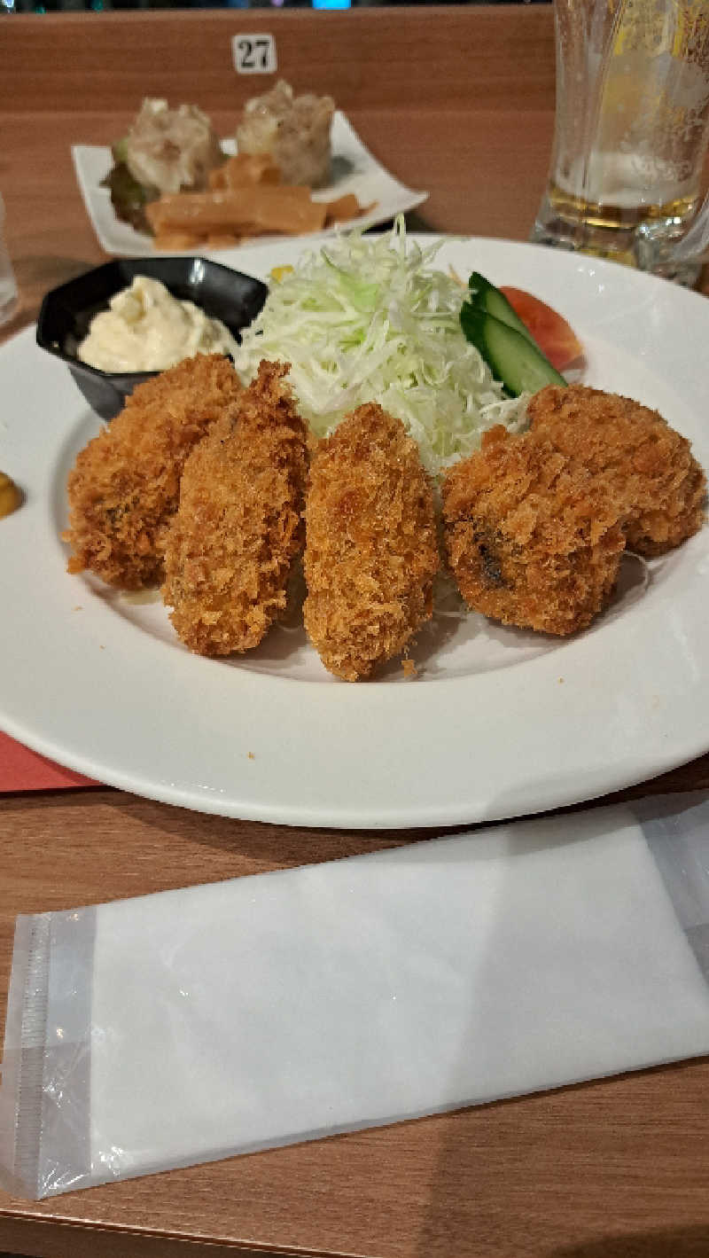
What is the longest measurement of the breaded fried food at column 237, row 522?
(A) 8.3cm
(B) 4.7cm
A
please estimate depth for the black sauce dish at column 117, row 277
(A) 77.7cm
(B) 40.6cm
B
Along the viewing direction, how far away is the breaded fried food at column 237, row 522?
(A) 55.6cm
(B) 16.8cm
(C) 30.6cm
C
